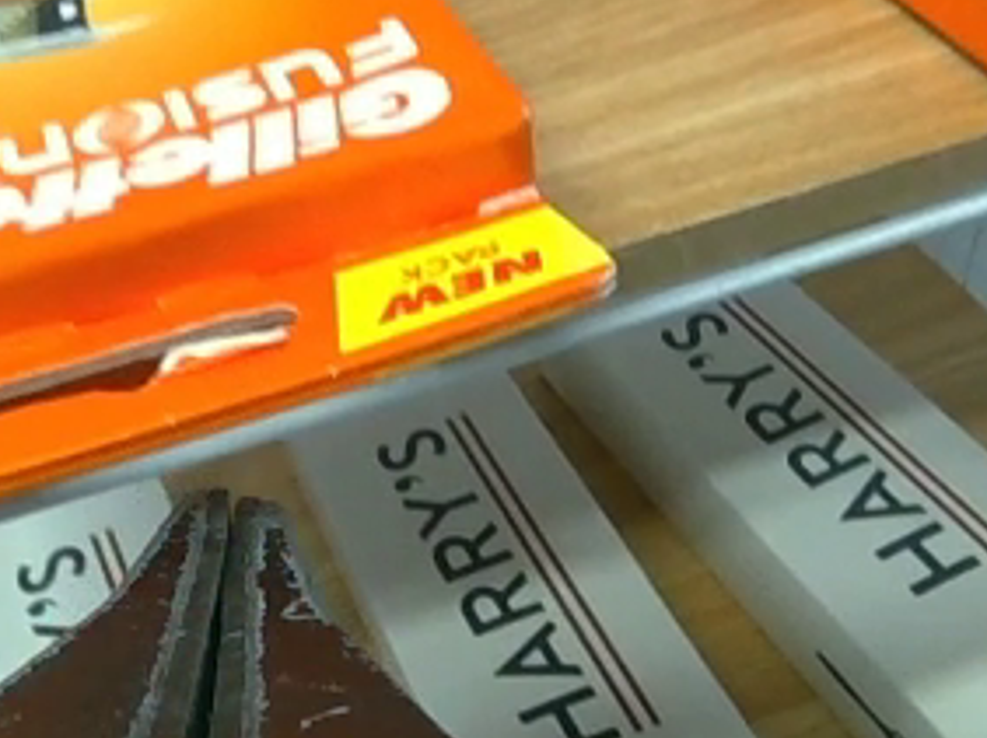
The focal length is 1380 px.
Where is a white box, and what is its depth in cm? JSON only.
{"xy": [971, 634], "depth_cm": 26.9}
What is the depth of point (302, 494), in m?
0.33
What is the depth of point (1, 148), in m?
0.16
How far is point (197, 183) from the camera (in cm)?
14.7
